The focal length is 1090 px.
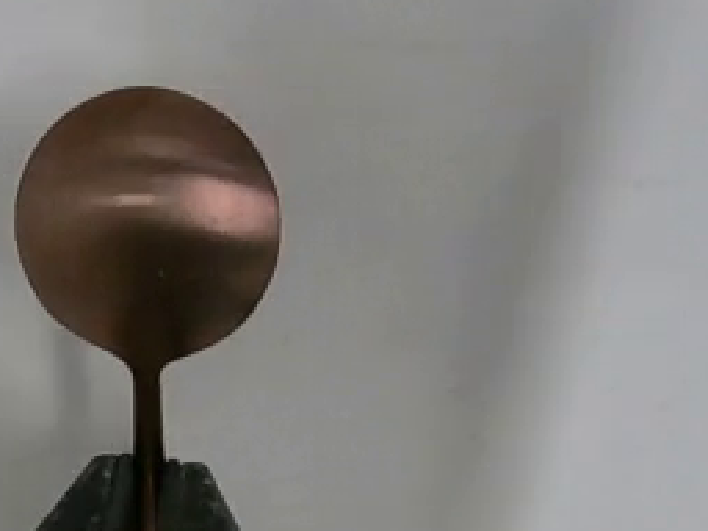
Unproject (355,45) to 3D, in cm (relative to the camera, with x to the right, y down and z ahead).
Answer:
(0.0, -2.6, 13.6)

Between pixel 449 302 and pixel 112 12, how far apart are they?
60mm

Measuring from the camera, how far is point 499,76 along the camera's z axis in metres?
0.14

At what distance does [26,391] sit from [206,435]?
0.089ft

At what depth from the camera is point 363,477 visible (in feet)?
0.54

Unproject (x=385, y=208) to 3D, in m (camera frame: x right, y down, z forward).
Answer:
(0.004, -0.007, 0.146)

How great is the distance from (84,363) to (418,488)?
0.181 feet

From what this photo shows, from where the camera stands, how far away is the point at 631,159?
14.9 centimetres

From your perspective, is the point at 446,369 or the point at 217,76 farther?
the point at 446,369

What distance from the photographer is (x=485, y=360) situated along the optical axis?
0.16 m

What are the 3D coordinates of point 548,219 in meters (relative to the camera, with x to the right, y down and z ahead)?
(0.025, -0.006, 0.151)

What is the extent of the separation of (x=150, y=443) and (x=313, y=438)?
32 mm

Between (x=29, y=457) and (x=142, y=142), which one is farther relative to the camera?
(x=29, y=457)

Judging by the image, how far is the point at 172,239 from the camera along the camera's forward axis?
122 millimetres

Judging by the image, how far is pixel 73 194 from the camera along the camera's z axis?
0.12 m

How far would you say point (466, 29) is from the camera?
0.450ft

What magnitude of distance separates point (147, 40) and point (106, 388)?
0.05m

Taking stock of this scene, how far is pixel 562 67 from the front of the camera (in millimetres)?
142

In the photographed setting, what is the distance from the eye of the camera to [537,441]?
16.7 cm

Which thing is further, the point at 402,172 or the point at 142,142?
the point at 402,172

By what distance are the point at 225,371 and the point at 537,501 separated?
0.06m
